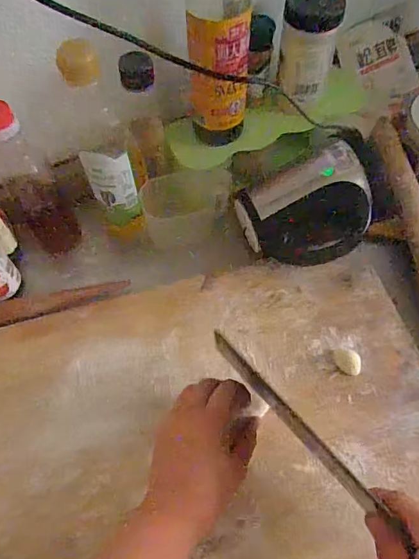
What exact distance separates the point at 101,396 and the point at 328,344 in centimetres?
24.3

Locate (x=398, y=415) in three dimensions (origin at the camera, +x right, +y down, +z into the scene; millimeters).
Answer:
(186, 134, 432)

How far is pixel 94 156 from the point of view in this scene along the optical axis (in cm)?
46.7

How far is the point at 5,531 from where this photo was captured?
1.250 ft

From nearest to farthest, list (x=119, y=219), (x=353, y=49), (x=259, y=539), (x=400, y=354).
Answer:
(x=259, y=539) < (x=400, y=354) < (x=119, y=219) < (x=353, y=49)

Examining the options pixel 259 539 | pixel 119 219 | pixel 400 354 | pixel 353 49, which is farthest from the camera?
pixel 353 49

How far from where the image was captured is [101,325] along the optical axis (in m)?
0.479

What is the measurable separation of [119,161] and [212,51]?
144mm

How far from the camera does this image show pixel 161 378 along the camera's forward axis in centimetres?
45.1

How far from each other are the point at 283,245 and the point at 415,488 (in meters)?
0.272

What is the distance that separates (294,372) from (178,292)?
0.508 ft

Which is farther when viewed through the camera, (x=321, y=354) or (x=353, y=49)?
(x=353, y=49)

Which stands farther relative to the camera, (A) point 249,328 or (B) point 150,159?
(B) point 150,159

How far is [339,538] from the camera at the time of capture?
1.257ft

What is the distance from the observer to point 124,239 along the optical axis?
51.7cm

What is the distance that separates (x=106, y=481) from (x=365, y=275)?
0.346m

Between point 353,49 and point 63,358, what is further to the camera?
point 353,49

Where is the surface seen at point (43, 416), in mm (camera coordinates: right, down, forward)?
(-165, 136, 435)

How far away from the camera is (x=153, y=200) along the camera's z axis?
1.730 ft

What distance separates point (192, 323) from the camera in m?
0.479

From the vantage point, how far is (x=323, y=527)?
0.388 m

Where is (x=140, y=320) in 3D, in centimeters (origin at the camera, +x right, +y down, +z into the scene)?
(-7.6, 4.5, 48.2)

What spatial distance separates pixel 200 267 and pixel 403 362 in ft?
0.793
